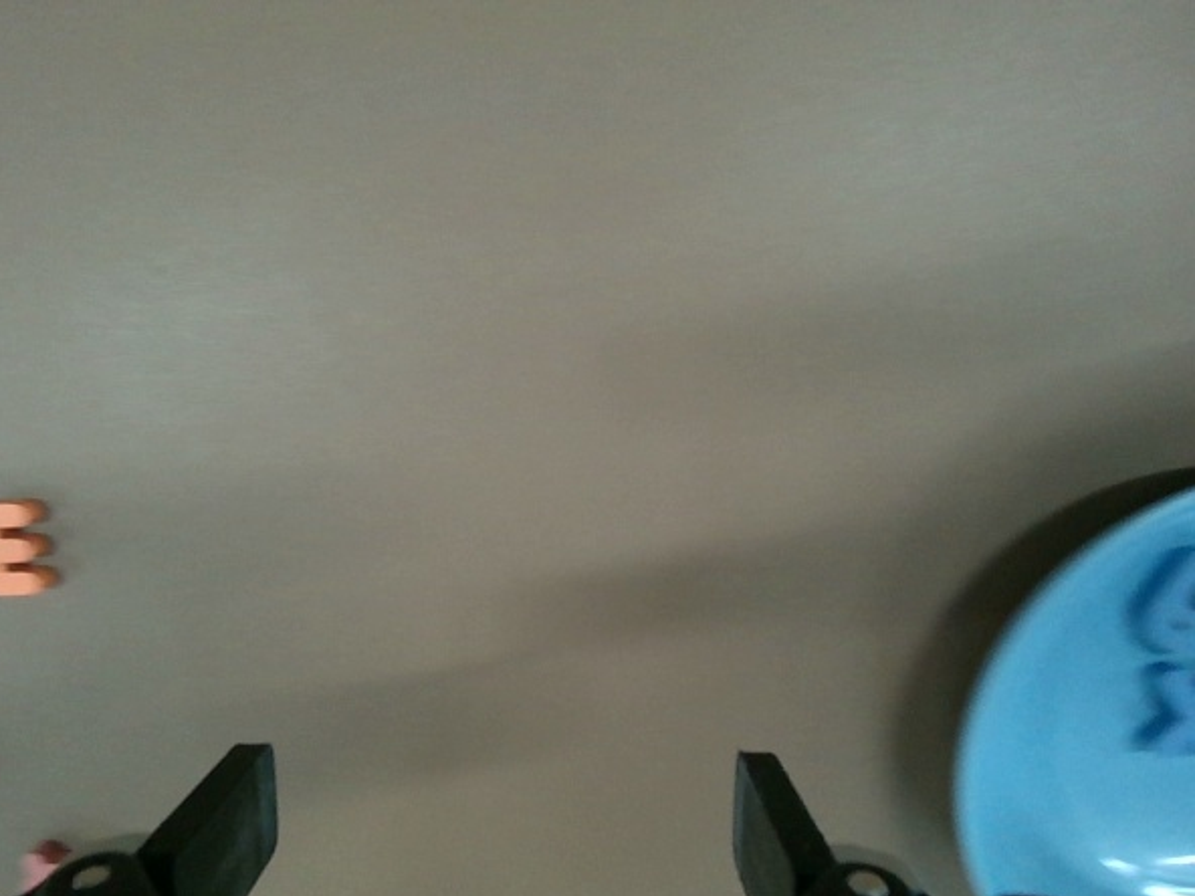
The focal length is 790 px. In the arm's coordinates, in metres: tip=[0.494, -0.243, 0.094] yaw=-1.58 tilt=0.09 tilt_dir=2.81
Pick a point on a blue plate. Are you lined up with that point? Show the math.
Blue plate: pixel (1076, 755)
Spot straight below the gripper: (533, 624)
Gap right in the picture ≈ 0.184 m
Gap up in the picture ≈ -0.047 m
Picture right, in the arm's axes = (cos(yaw), sin(yaw)) = (cos(-1.58), sin(-1.58)) = (-0.009, -1.000)
Picture up, in the arm's axes = (-sin(yaw), cos(yaw)) = (1.000, -0.009)
Move = gap right × picture right + gap up × picture up = 0.184 × (-0.009, -1.000) + (-0.047) × (1.000, -0.009) = (-0.049, -0.184) m
New position = tip + move = (0.494, -0.243) + (-0.049, -0.184) = (0.445, -0.427) m
Length of the move = √((-0.049)² + (-0.184)²) = 0.190 m
Lined up (within 0.02 m)? 0.190 ≥ 0.02, so no
